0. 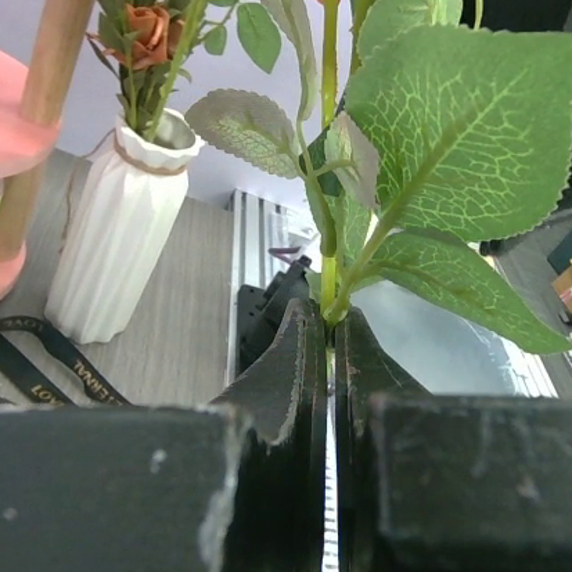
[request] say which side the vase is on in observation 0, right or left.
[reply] left
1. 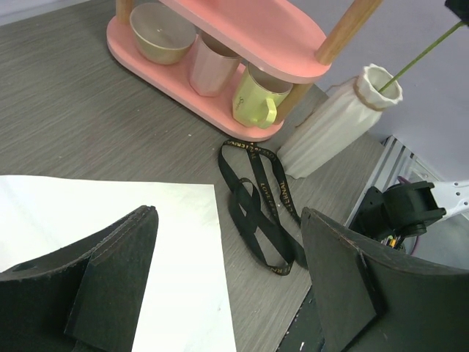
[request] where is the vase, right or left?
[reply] right
